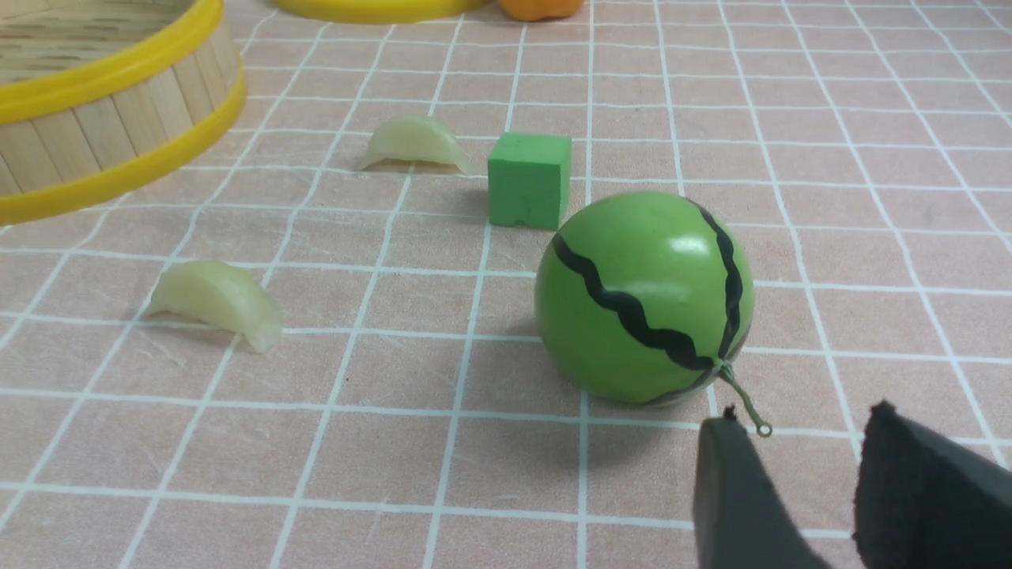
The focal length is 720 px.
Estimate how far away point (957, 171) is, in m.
0.385
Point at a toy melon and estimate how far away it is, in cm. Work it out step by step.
Position in the image: (644, 299)
Opposite edges: (538, 273), (751, 323)
Apparent span = √((751 - 538)² + (323 - 273)²) = 219 px
Physical span ≈ 7.4 cm
Distance = focal length × physical span / apparent span = 720 × 7.4 / 219 = 24.3 cm
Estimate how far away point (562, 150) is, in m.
0.338
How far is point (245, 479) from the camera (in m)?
0.254
